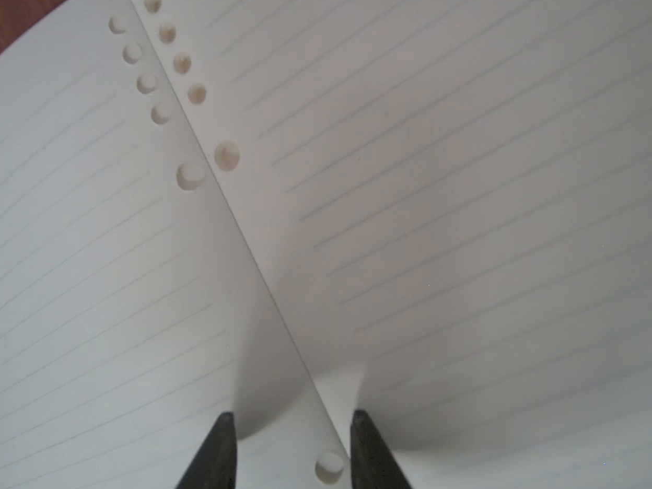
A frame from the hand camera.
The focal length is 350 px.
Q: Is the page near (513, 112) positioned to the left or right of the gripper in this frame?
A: right
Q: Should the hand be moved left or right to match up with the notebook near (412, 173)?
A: right
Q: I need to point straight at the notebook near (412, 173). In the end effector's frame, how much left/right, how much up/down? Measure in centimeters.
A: right: 2.9, up: 6.0
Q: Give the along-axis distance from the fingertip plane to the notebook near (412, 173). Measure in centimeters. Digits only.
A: 2.9
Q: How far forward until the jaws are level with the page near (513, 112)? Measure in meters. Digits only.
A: 0.028
